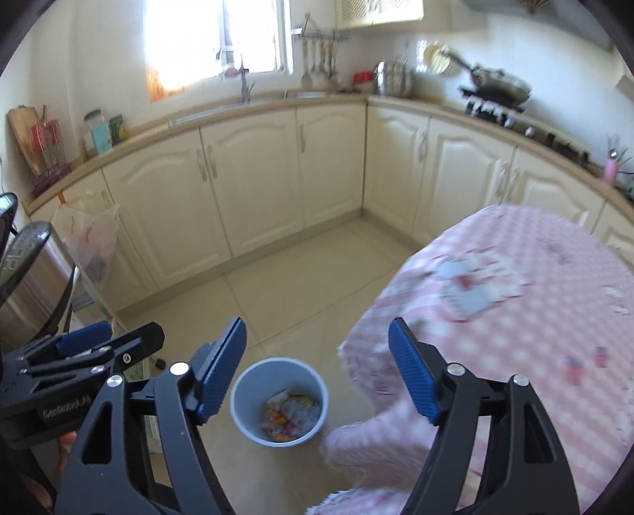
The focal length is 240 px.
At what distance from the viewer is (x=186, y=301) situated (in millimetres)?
1093

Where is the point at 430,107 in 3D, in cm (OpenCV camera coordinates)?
(48.8, -64.1, 82.1)

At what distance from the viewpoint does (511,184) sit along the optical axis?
669mm

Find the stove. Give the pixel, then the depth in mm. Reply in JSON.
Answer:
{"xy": [487, 115], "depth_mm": 772}

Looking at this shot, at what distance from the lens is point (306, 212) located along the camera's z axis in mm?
1314

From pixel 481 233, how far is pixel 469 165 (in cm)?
77.0

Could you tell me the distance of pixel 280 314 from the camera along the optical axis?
103.6cm

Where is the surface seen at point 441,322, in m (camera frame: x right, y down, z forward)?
(0.098, 0.050, 0.168)

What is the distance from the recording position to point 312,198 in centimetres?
128.5

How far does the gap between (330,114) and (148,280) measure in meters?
1.19

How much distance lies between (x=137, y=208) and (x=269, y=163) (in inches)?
24.09

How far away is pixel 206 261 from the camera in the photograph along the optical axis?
1.12 metres

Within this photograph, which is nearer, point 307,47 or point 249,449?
point 249,449

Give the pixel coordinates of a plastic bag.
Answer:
[93, 242]

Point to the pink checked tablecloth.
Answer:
(535, 337)

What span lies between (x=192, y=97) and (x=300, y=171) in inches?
32.75

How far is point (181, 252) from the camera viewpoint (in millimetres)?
1020

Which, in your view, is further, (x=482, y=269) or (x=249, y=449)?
(x=249, y=449)

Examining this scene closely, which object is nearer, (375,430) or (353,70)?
(375,430)

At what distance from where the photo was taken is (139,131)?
39.34 inches
